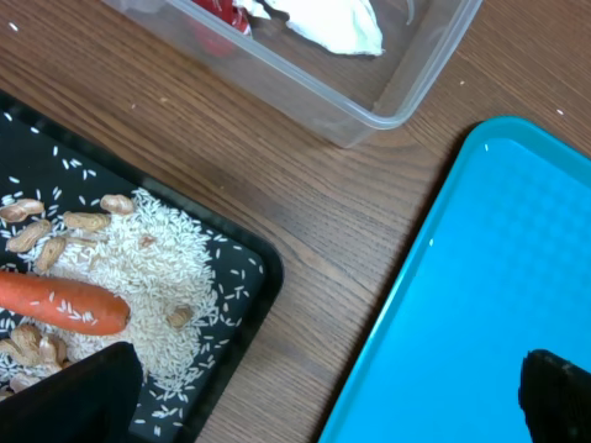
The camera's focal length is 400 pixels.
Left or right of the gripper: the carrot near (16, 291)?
left
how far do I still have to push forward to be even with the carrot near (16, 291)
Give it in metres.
roughly 0.135 metres
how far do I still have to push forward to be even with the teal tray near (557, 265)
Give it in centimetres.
roughly 22.8 centimetres
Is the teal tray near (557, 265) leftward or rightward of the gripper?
right
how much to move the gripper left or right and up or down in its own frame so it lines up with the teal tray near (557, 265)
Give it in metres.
right 0.198 metres; down 0.116 metres
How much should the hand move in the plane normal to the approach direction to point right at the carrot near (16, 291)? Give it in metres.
left 0.199 metres; down 0.077 metres
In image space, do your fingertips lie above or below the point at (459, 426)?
above
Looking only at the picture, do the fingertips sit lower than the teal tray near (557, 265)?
yes
